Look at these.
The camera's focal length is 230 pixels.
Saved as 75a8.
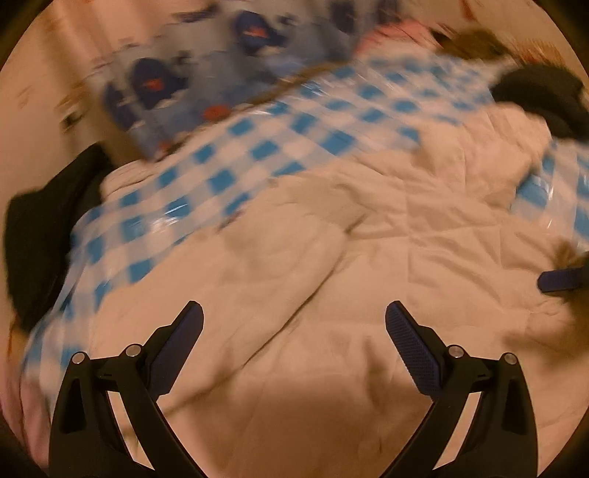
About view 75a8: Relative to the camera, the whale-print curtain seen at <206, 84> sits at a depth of 65.7 centimetres.
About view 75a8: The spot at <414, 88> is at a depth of 42.3 centimetres.
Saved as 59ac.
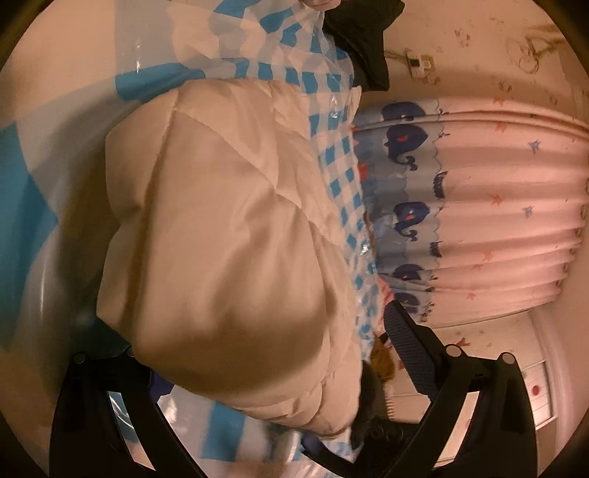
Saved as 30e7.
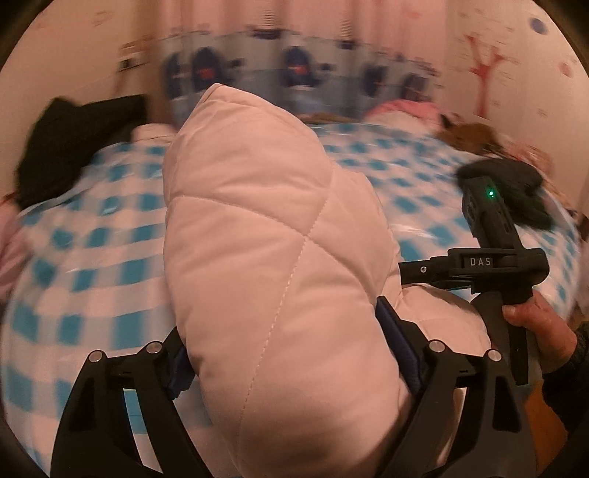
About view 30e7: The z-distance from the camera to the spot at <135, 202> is 45.0 centimetres.
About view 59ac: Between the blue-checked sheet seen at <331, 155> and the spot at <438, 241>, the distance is 97.6 centimetres.
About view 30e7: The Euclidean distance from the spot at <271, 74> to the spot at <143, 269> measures 97.1 centimetres.
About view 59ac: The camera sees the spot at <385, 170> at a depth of 104.9 centimetres.
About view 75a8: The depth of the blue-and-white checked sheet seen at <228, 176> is 43.6 centimetres.
